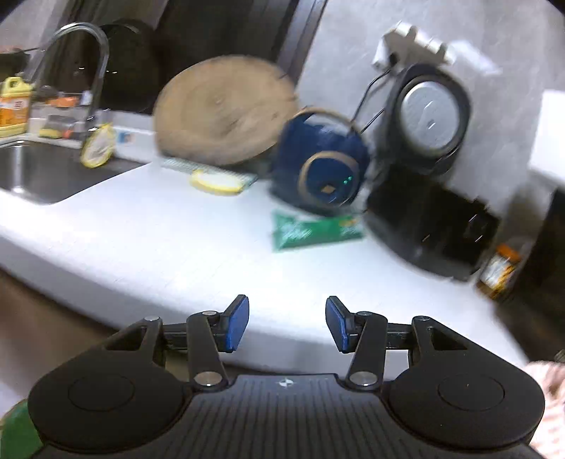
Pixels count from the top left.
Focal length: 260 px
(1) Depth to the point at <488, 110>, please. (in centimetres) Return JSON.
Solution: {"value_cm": 55.5}
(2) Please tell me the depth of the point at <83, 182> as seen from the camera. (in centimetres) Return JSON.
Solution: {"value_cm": 55.6}
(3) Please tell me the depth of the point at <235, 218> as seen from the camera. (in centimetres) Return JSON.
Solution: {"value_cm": 42.5}
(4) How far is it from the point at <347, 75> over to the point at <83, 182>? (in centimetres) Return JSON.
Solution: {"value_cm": 79.2}
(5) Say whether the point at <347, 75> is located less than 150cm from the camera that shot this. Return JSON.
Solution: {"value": true}
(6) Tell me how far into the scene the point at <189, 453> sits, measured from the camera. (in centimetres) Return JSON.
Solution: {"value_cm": 3.2}
